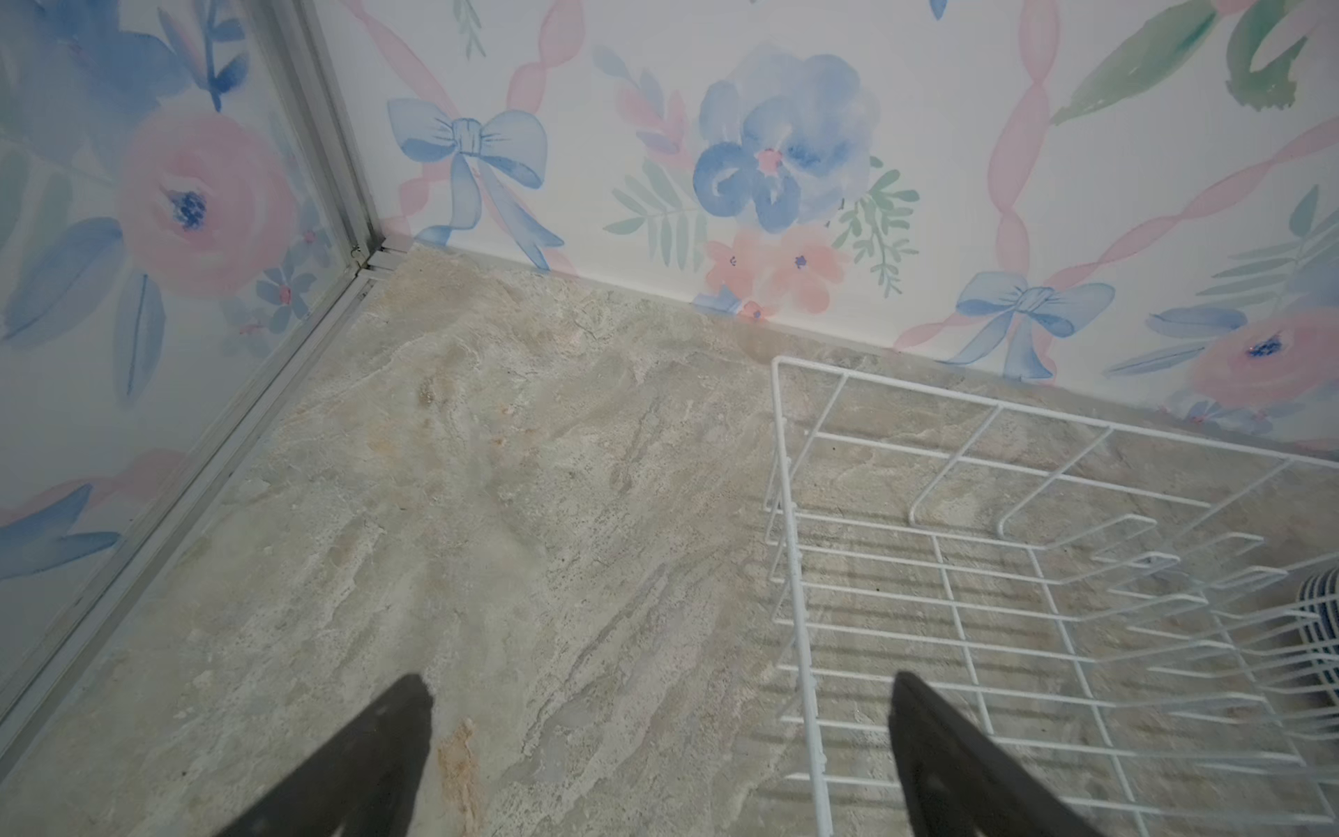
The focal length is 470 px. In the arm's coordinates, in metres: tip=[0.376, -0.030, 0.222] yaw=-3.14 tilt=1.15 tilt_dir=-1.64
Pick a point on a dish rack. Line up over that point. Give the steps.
Dish rack: at (1015, 550)
Spot straight below the gripper: (592, 786)
Error right in the picture ≈ 0.337 m
Error up in the picture ≈ 0.150 m
Picture right, in the arm's axes = (cos(yaw), sin(yaw)) = (cos(-3.14), sin(-3.14)) = (-1.000, -0.002)
Picture up, in the arm's axes = (-sin(yaw), cos(yaw)) = (0.002, -1.000)
Move = error right · picture right + error up · picture up = 0.337 · (-1.000, -0.002) + 0.150 · (0.002, -1.000) = (-0.337, -0.151) m
Goal = tip + move = (0.376, -0.030) + (-0.337, -0.151) = (0.039, -0.181) m
Length of the move = √((-0.337)² + (-0.151)²) = 0.369 m
Lined up before the move (within 0.02 m)? 0.369 ≥ 0.02, so no
